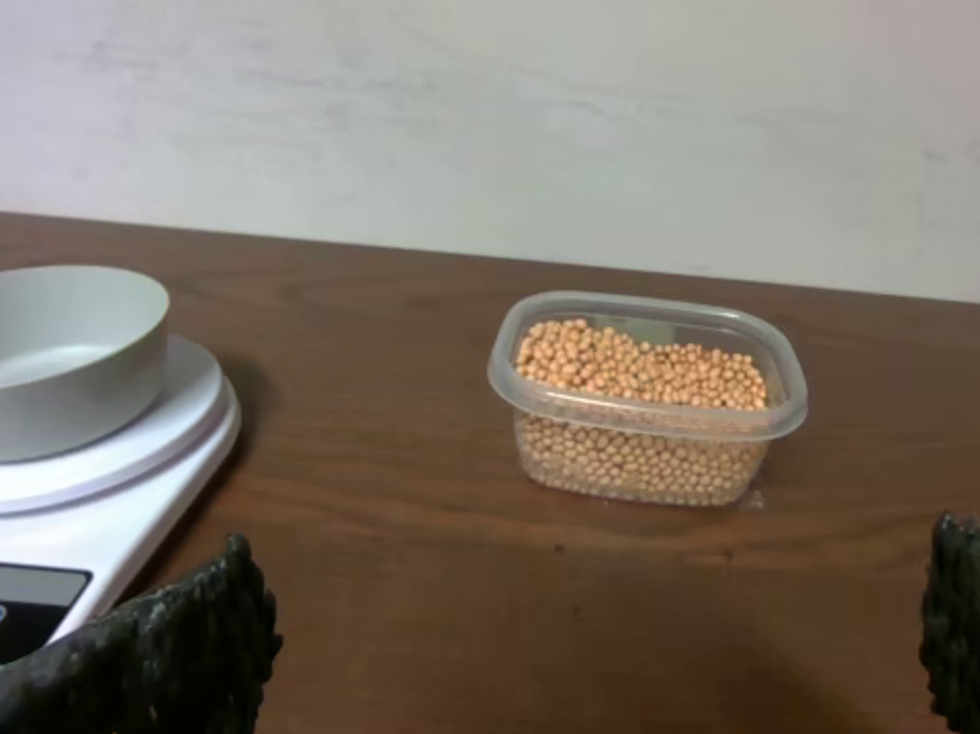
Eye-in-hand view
In screen terms, is the white scale near (52, 524) up or down from the bowl near (48, 334)?
=> Down
Hey, if someone wanted to slide the bowl near (48, 334) so it lines up with the gripper, would they push it right or left in the photo?
=> Right
Looking at the image, are the gripper's fingertips to the left or to the right of the white scale near (52, 524)?
=> Right
